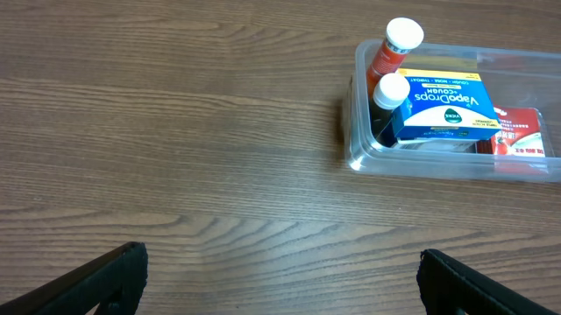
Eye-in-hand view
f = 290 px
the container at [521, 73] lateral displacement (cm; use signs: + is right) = 29
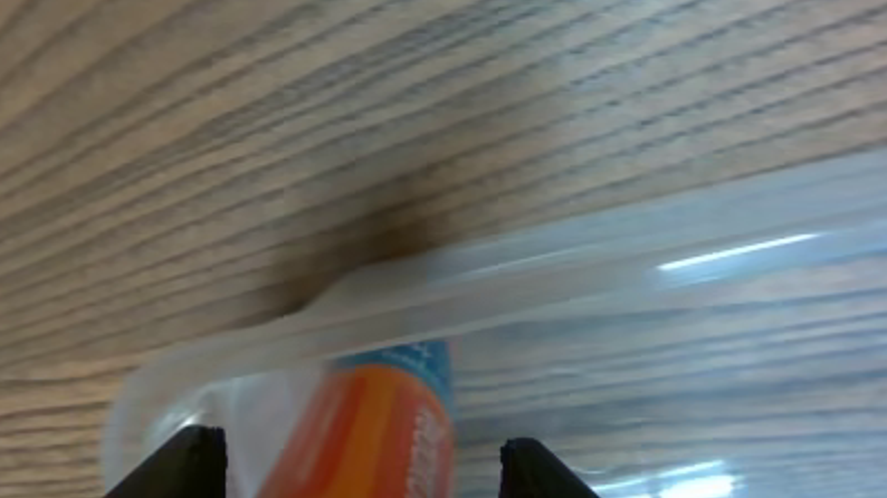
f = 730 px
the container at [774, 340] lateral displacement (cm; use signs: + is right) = 11
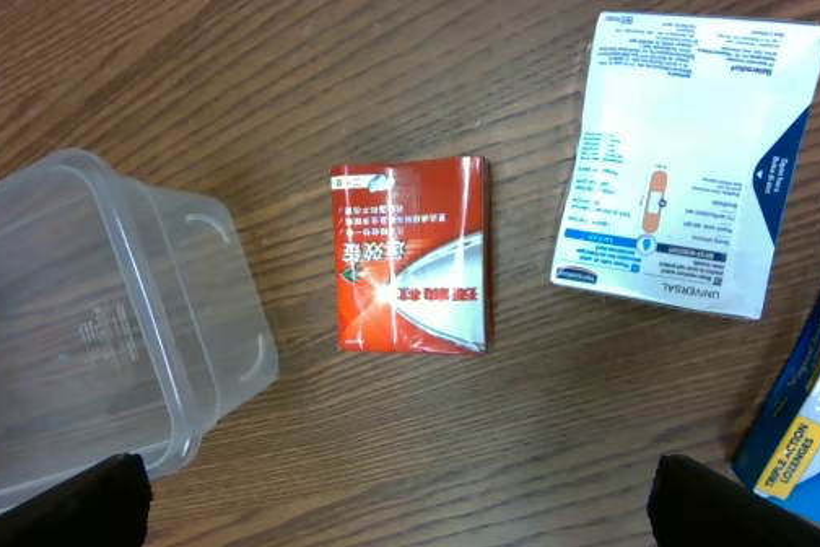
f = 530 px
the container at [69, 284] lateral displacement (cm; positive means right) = -21
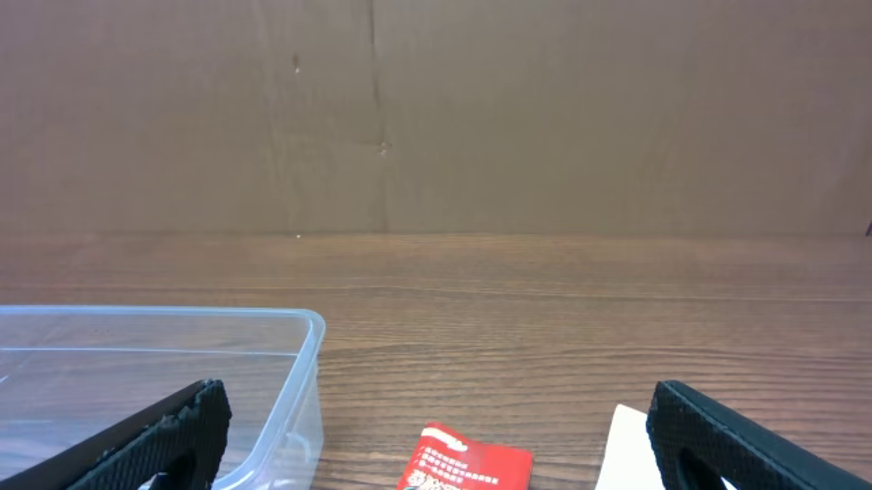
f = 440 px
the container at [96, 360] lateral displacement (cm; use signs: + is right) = -24
